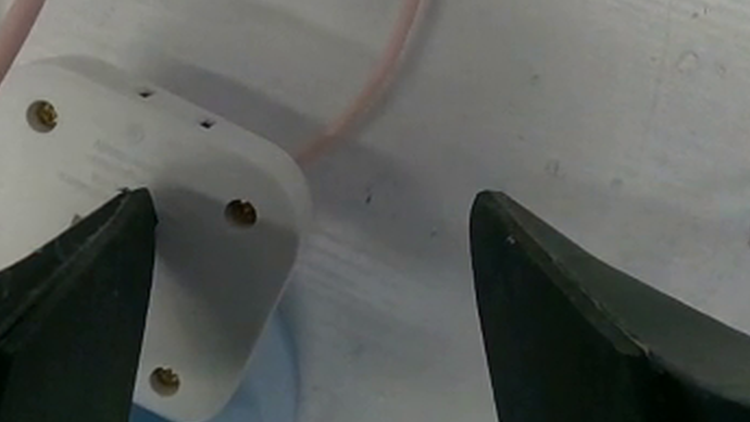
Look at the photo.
Question: Tell me how much farther the gripper must advance to line up with the white adapter @ (x=72, y=133).
Answer: 12 millimetres

Question: In this picture, the white adapter @ (x=72, y=133) is left of the gripper or right?
Answer: Left

